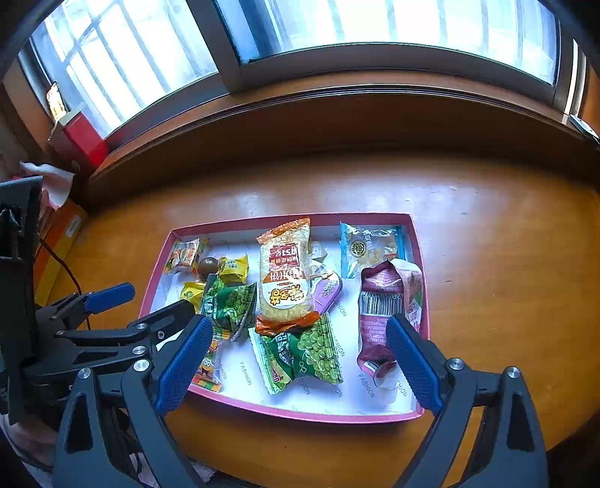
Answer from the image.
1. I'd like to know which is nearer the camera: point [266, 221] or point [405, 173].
Point [266, 221].
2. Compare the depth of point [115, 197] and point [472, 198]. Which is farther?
Point [115, 197].
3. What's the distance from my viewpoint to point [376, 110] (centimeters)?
26.1 cm.
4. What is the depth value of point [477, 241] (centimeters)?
18.6 cm.
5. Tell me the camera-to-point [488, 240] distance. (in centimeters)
18.2 cm.
